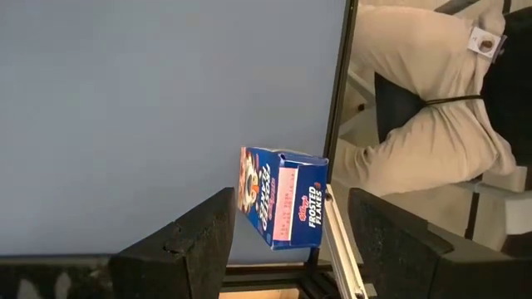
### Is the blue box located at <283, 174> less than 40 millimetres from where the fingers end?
no

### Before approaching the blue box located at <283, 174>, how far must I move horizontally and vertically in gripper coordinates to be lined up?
1 millimetre right; 26 millimetres down

